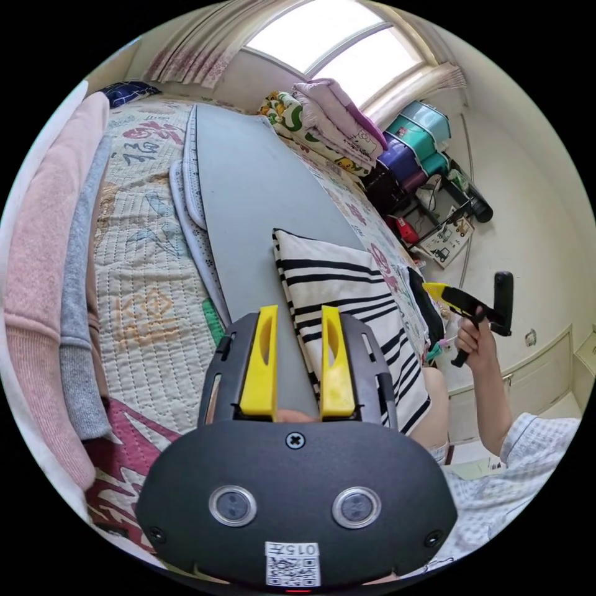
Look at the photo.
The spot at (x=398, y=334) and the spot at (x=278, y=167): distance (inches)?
27.8 inches
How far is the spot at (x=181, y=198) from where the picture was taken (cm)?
26.1 centimetres
